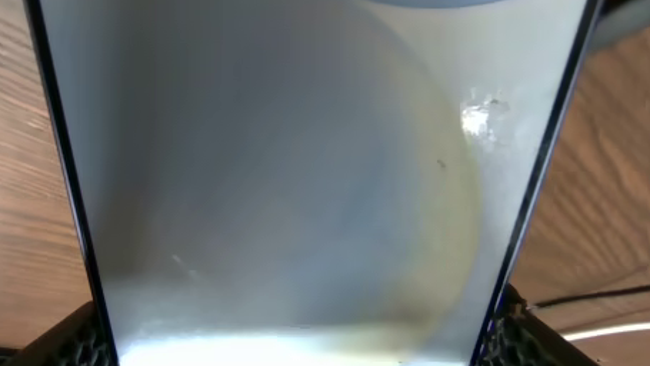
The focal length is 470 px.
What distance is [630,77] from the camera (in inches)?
6.40

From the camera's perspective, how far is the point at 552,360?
0.260 feet

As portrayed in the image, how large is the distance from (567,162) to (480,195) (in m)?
0.141

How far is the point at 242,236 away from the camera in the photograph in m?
0.081

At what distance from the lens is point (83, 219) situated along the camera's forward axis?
0.075m

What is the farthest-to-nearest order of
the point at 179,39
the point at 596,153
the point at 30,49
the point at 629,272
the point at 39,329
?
the point at 629,272 → the point at 39,329 → the point at 596,153 → the point at 30,49 → the point at 179,39

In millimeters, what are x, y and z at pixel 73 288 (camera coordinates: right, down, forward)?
(-138, 58, 244)

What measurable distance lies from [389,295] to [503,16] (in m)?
0.052

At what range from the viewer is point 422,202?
8.1 centimetres

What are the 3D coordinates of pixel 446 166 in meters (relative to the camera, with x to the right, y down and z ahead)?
(0.020, -0.003, 0.079)

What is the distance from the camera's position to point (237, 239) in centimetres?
8.1

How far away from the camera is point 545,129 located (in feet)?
0.252

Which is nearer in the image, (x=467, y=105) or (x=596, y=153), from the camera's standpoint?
(x=467, y=105)

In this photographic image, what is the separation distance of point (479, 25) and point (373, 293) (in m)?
0.050

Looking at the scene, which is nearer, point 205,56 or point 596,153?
point 205,56

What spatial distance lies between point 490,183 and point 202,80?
50mm

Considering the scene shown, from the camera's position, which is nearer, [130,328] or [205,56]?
[205,56]

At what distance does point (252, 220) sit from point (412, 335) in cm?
4.1

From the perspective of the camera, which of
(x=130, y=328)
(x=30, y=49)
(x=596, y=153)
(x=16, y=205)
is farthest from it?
(x=596, y=153)

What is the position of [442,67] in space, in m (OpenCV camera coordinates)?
(0.017, -0.017, 0.070)

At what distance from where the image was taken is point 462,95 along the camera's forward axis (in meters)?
0.073

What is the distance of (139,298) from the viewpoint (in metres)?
0.084

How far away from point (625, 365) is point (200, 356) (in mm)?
684
